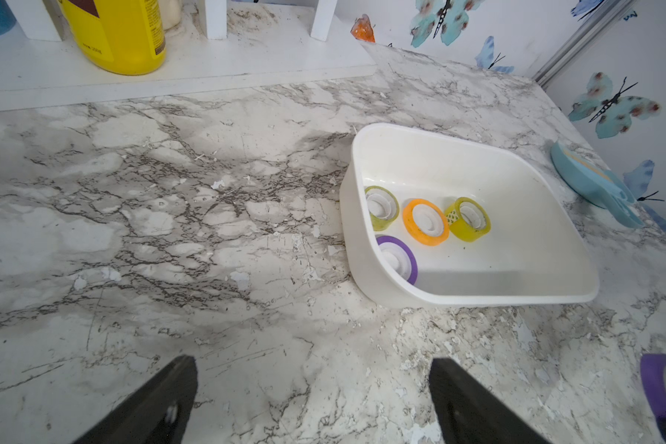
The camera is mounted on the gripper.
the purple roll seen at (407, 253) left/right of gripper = Right
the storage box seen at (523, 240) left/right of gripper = Right
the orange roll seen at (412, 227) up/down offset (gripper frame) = 3 cm down
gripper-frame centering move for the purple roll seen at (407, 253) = 9 cm right, 4 cm down
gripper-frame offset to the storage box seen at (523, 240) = 24 cm right, 5 cm down, 19 cm forward
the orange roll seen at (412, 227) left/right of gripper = Right
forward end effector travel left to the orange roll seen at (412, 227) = 17 cm
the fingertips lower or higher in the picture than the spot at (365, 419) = Higher
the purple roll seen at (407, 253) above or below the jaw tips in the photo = Above
